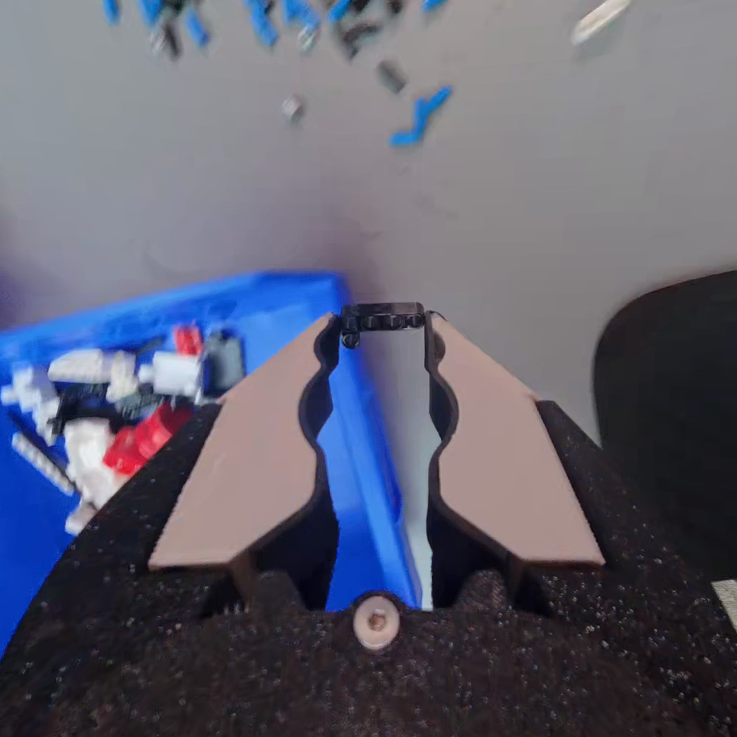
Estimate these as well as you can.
How far away from the viewer does the spot at pixel 498,709 sit? A rough figure will do.
Answer:
4cm.
Which one is farther, camera-wise: the spot at pixel 458,242 or the spot at pixel 229,289?
Answer:
The spot at pixel 458,242.
The spot at pixel 135,485 is how far from the camera? A rough figure will do.
Answer:
8cm.
Compared with the spot at pixel 374,28, is the spot at pixel 97,354 closer to the camera? (Y/N)
Answer:
N.
Could you estimate how far the spot at pixel 500,442 is from the camera? A rough figure will do.
Answer:
8cm.
How far do you reckon the spot at pixel 229,289 is from the spot at pixel 458,242? A rough figure will do.
Answer:
14cm.
